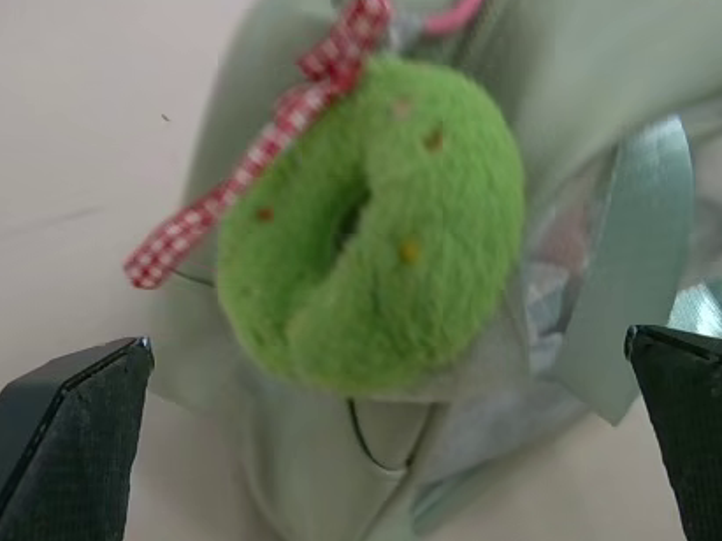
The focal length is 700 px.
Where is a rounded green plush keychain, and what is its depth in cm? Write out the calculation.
Location: (371, 208)
Edges: (283, 98), (509, 274)
Size in pixels = √((509 − 283)² + (274 − 98)²) = 286 px
Real size ≈ 4.7 cm
Distance = focal length × real size / size in pixels = 700 × 4.7 / 286 = 11.5 cm
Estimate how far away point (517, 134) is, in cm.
12.5
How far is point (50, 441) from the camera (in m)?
0.07
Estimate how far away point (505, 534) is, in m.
0.22
